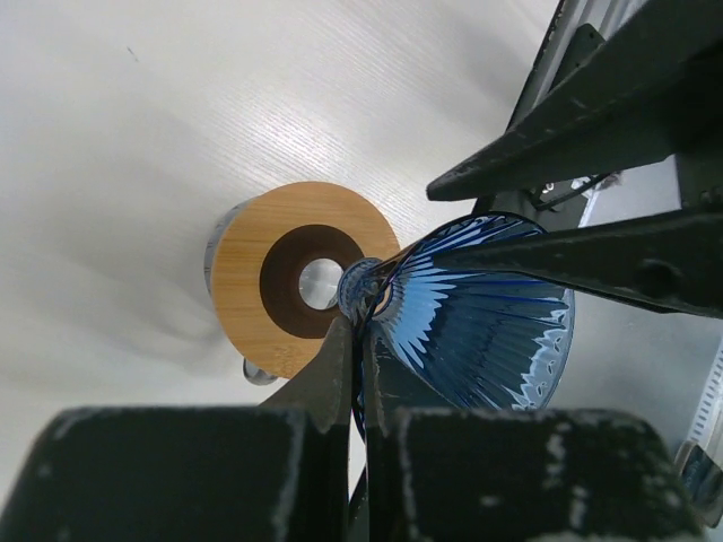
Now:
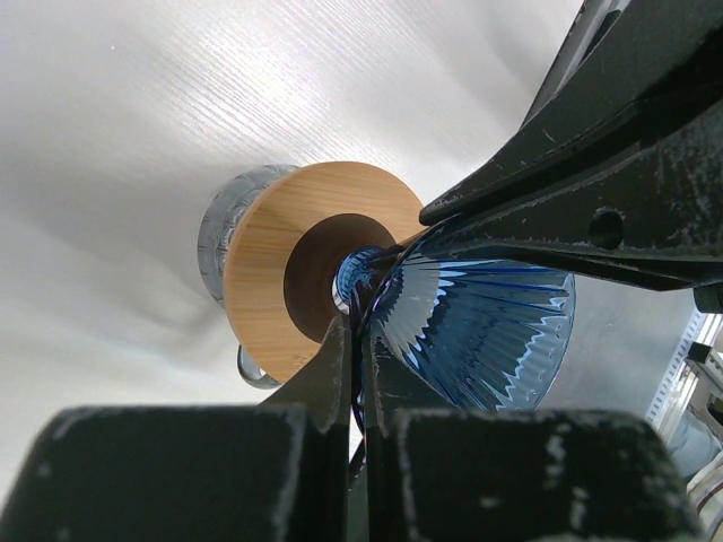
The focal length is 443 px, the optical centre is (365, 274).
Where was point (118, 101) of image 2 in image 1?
[134, 156]
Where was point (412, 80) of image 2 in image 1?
[388, 112]
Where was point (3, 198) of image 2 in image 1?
[51, 239]
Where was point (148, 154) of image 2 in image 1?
[161, 195]
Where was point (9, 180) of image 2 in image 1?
[54, 225]
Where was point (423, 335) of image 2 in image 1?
moved
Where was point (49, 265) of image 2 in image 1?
[86, 291]
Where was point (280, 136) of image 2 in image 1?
[271, 171]
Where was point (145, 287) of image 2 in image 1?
[163, 306]
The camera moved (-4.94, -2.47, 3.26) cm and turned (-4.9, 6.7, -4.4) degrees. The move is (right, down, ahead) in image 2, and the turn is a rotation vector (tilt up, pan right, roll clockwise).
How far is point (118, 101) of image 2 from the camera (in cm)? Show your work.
In image 1: (134, 156)
Lens distortion: small
Corrected for the turn = (134, 156) rotated by (4.9, -6.7, 4.4) degrees = (68, 82)
Shift in x = 68 - 118 = -50 px
Pixels from centre = 68 - 365 = -297 px
Depth = (focal length × move right - pixels from centre × move ahead) / shift = (443 × (-4.94) - (-297) × 3.26) / (-50) = (-2188.42 - (-968.22)) / (-50) = -1220.2 / (-50) = 24.4 cm
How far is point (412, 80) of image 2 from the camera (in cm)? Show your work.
In image 1: (388, 112)
Lens distortion: small
Corrected for the turn = (388, 112) rotated by (4.9, -6.7, 4.4) degrees = (350, 68)
Shift in x = 350 - 412 = -62 px
Pixels from centre = 350 - 365 = -15 px
Depth = (focal length × move right - pixels from centre × move ahead) / shift = (443 × (-4.94) - (-15) × 3.26) / (-62) = (-2188.42 - (-48.9)) / (-62) = -2139.52 / (-62) = 34.5 cm
